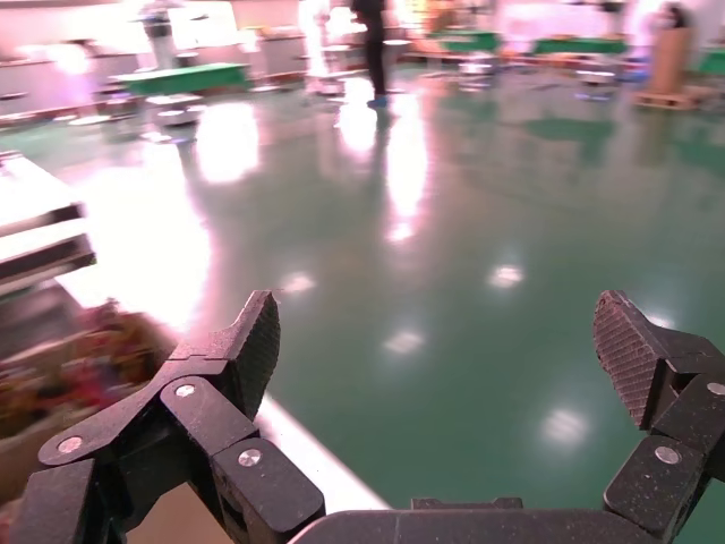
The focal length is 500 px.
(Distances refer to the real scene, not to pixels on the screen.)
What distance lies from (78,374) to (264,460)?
467 mm

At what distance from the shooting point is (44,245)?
3.623 feet

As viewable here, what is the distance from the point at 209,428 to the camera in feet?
0.300

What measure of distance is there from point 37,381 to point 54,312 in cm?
124.5

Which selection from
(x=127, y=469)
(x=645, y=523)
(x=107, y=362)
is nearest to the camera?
(x=645, y=523)

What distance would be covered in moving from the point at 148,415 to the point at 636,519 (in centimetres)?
8.9

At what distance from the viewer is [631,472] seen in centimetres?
7.4

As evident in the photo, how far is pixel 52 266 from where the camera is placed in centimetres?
111.3

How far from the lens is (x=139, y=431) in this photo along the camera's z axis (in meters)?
0.099

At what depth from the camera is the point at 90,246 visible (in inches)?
45.21

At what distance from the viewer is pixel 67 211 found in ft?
3.686

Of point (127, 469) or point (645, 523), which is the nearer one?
point (645, 523)

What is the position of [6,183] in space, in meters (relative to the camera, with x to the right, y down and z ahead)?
(-0.886, -0.222, 1.301)

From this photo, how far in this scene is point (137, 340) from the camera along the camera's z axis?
21.93 inches

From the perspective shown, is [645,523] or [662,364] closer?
[645,523]

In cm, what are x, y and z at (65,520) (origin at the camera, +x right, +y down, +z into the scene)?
(-4.5, 3.7, 7.7)

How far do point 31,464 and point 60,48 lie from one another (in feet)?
20.129

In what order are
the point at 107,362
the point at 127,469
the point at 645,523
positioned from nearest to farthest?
the point at 645,523
the point at 127,469
the point at 107,362

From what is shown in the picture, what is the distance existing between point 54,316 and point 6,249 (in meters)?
0.543

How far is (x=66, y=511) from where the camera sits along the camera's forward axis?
0.253 feet

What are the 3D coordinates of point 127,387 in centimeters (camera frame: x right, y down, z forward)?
(-23.1, 11.4, 50.5)
